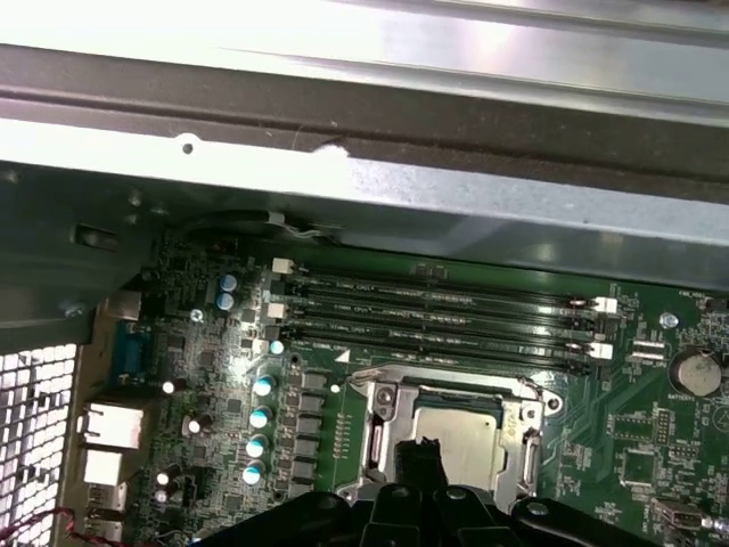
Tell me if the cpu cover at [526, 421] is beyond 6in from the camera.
Yes
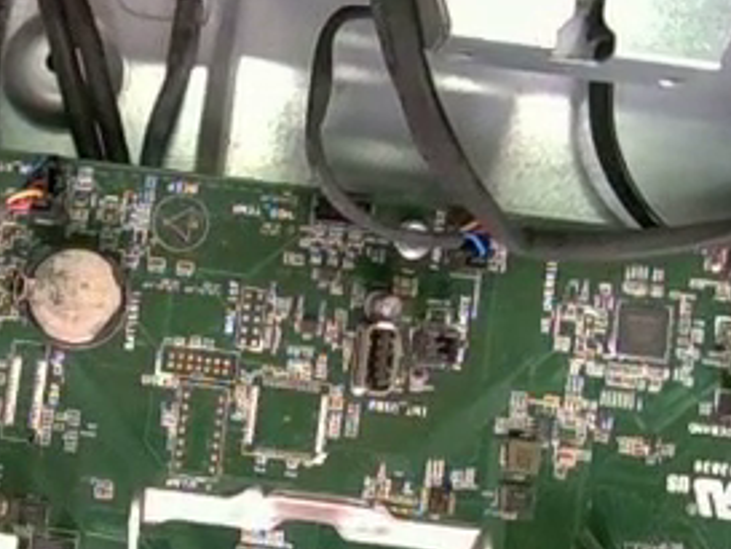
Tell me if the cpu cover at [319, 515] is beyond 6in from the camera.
Yes
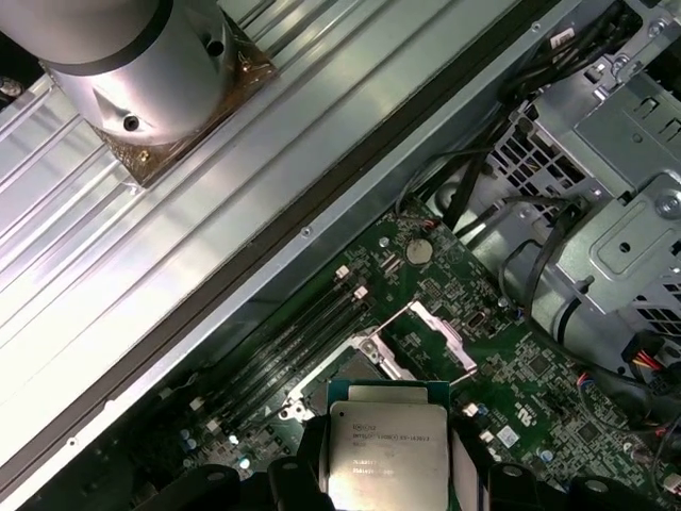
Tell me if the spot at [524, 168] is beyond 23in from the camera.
No
